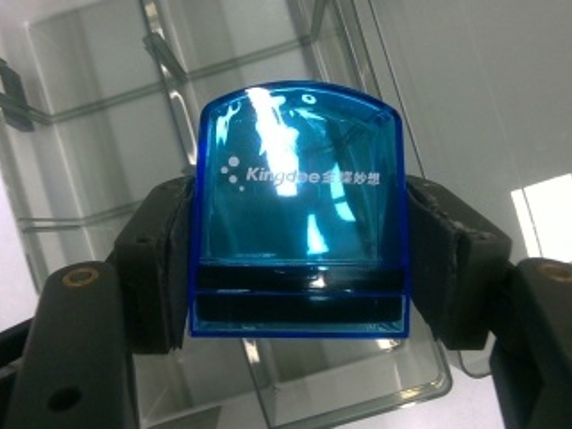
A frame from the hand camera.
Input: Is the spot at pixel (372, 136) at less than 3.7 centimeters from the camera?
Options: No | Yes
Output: No
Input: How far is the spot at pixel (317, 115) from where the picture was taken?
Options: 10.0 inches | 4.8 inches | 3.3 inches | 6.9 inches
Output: 3.3 inches
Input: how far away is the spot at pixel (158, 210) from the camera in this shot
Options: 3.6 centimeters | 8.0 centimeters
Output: 8.0 centimeters
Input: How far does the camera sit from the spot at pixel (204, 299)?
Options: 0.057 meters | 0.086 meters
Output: 0.086 meters
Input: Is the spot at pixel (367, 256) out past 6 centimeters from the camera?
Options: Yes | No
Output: Yes
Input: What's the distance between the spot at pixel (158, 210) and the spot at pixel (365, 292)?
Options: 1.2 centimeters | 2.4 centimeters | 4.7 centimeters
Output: 4.7 centimeters
